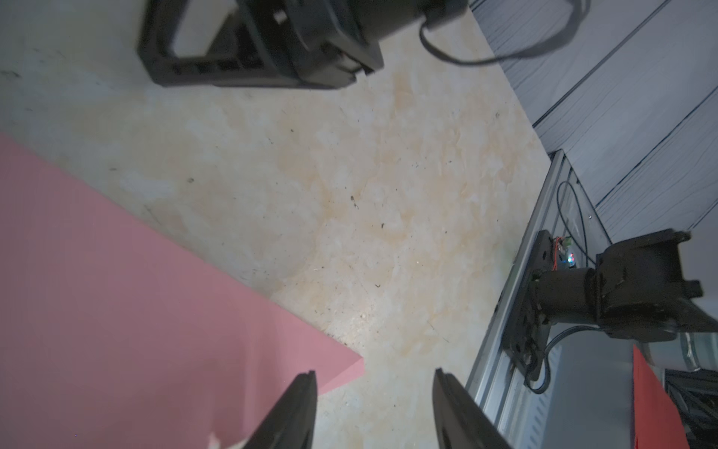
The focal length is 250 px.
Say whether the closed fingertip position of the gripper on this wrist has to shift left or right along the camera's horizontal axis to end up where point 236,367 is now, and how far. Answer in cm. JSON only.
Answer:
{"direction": "left", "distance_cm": 7.9}

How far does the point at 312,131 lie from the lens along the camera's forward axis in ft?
0.672

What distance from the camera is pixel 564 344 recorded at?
1.178ft

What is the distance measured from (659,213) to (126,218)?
0.773 m

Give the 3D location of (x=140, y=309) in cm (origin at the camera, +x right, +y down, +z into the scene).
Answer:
(-12.0, 3.6, 13.3)

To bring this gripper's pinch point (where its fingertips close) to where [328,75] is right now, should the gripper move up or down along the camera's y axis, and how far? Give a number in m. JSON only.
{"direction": "up", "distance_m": 0.124}

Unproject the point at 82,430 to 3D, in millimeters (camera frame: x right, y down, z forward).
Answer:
(-132, 84, 116)

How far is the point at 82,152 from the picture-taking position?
13.1 centimetres

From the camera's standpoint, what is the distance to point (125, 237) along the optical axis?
0.135m

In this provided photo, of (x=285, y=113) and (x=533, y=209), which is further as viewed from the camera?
(x=533, y=209)

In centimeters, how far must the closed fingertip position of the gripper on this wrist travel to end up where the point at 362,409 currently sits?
11.7

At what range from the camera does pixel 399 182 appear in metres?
0.247

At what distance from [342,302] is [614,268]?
0.901ft

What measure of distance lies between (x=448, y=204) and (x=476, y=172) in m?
0.077

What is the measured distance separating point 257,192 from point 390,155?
13.1cm

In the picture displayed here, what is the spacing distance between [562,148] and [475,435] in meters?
0.591

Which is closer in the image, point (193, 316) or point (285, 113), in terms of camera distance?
point (193, 316)

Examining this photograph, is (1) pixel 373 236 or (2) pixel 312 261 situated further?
(1) pixel 373 236

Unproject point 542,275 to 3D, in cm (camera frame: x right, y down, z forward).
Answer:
(22.2, 4.6, 31.7)

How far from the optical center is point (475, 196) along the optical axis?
313 millimetres

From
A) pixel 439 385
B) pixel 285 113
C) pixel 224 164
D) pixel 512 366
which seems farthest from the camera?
pixel 512 366

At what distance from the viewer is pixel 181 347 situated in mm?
139

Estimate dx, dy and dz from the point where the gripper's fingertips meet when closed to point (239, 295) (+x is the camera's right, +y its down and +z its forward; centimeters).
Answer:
(-8.1, -1.5, 6.3)

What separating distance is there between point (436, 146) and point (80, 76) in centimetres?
28.0

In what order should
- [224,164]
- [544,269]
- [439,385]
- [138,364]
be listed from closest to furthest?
[439,385], [138,364], [224,164], [544,269]

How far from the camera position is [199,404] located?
14.0 centimetres

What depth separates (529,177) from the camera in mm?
397
